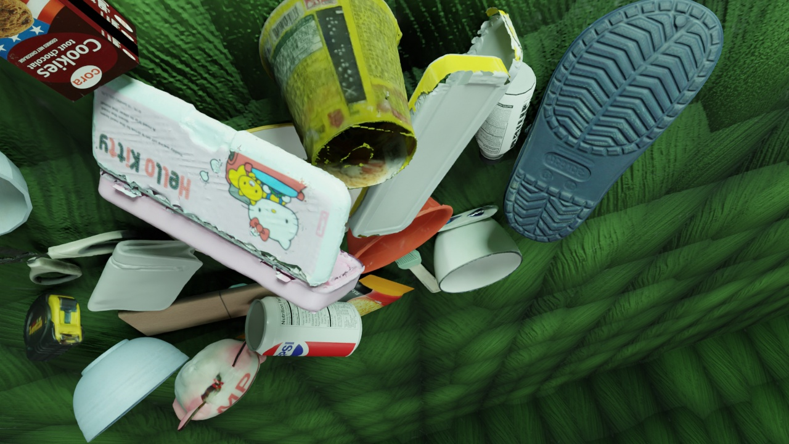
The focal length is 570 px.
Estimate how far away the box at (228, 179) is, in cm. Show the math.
Endpoints: (93, 121), (363, 270)
Physical size ~ 21.5 cm
Size in the image = sqrt((363 - 93)**2 + (270 - 121)**2) = 308 px
Distance = focal length * physical size / size in the image = 570 * 21.5 / 308 = 39.8 cm
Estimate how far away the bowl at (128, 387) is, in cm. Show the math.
Endpoints: (79, 427), (175, 346)
Physical size ~ 16.2 cm
Size in the image = sqrt((175 - 79)**2 + (427 - 346)**2) = 126 px
Distance = focal length * physical size / size in the image = 570 * 16.2 / 126 = 73.3 cm
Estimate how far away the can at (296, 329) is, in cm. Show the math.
Endpoints: (245, 325), (362, 329)
Physical size ~ 14.6 cm
Size in the image = sqrt((362 - 245)**2 + (329 - 325)**2) = 117 px
Distance = focal length * physical size / size in the image = 570 * 14.6 / 117 = 71.1 cm
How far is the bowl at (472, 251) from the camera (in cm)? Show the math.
Endpoints: (434, 271), (518, 247)
Physical size ~ 11.4 cm
Size in the image = sqrt((518 - 434)**2 + (271 - 247)**2) = 87 px
Distance = focal length * physical size / size in the image = 570 * 11.4 / 87 = 74.7 cm
